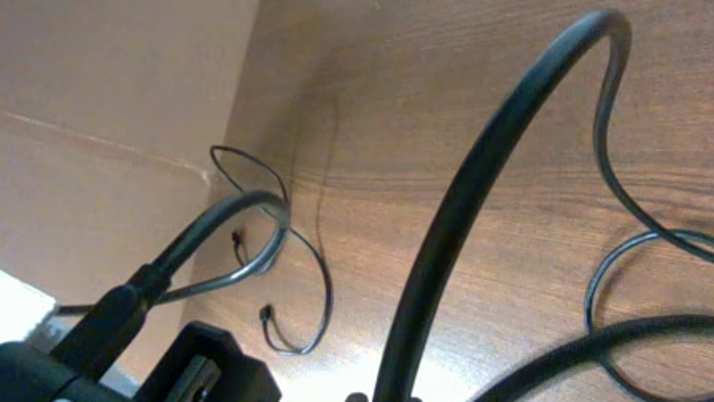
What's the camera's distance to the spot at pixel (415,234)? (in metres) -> Roughly 0.531 metres
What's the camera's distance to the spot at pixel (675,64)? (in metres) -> Roughly 0.363 metres
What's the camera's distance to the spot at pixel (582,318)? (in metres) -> Roughly 0.370 metres
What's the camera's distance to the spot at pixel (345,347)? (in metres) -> Roughly 0.577 metres
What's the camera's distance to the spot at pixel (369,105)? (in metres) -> Roughly 0.651 metres
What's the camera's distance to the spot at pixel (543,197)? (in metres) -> Roughly 0.422 metres
